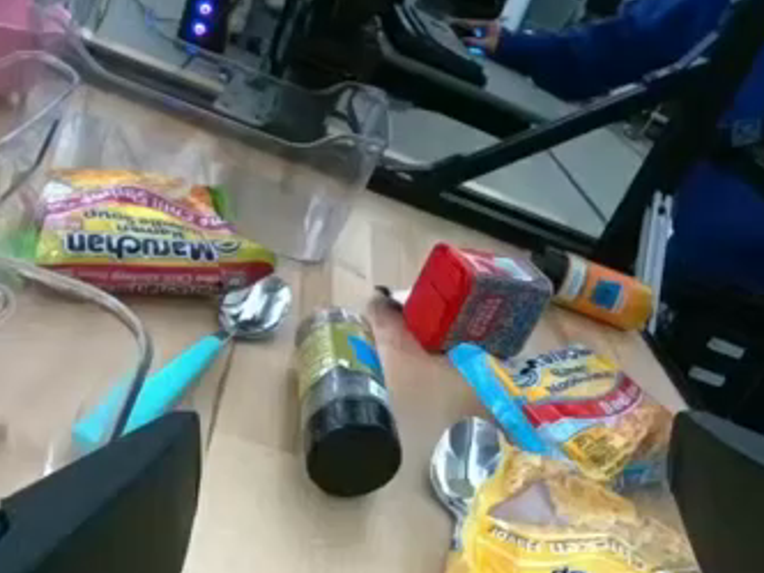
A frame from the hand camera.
Would a ruler show the jar at x=346, y=396 as wider than 0.053m?
1: No 2: Yes
Answer:
1: No
From this vantage point, how far off is the jar at x=346, y=396?
1: 0.344m 2: 0.641m
Answer:
1: 0.344m
